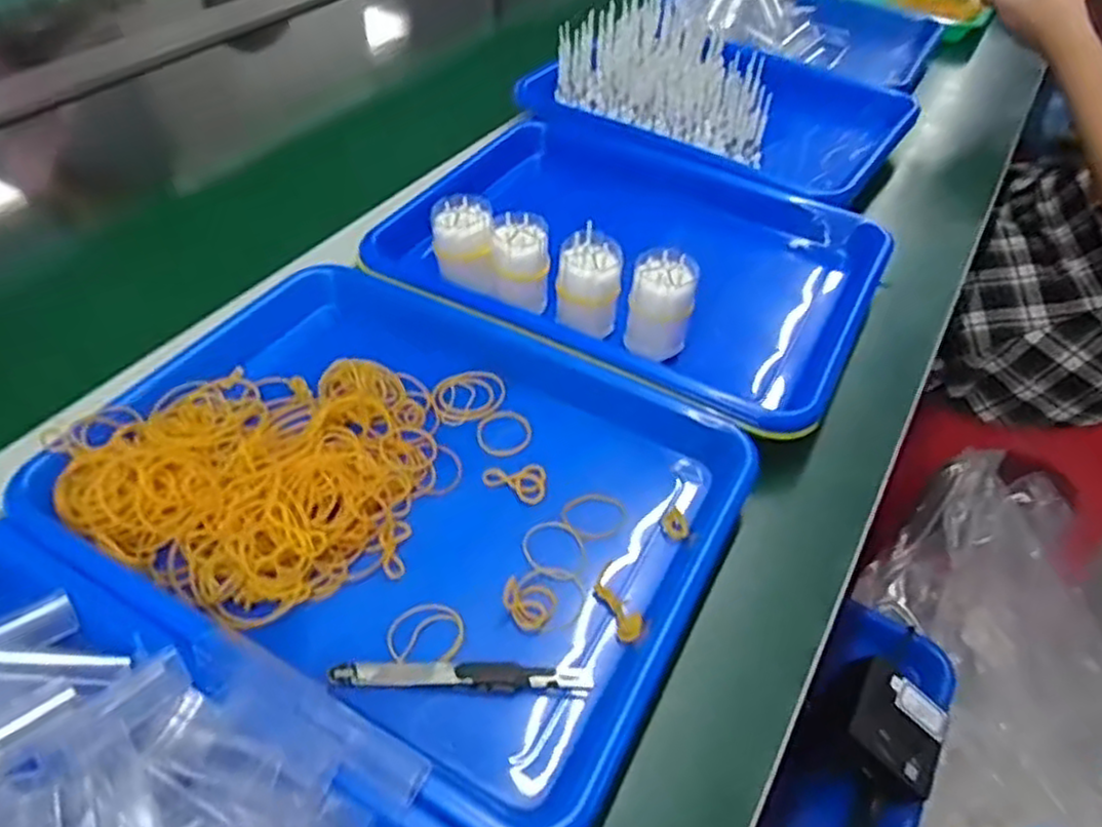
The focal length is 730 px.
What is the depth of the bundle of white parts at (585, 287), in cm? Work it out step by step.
Edge pixels: (592, 221), (577, 331)
Actual span across the view ≈ 7.1 cm
Apparent span = √((592 - 577)² + (331 - 221)²) = 111 px
Distance = focal length × actual span / apparent span = 730 × 7.1 / 111 = 46.7 cm
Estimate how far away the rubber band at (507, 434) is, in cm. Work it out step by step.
Edge pixels: (476, 434), (532, 434)
Actual span across the view ≈ 3.4 cm
Apparent span = 532 - 476 = 56 px
Distance = focal length × actual span / apparent span = 730 × 3.4 / 56 = 44.3 cm
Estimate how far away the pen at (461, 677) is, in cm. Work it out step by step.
Edge pixels: (328, 677), (593, 677)
Actual span across the view ≈ 12.0 cm
Apparent span = 593 - 328 = 265 px
Distance = focal length × actual span / apparent span = 730 × 12.0 / 265 = 33.1 cm
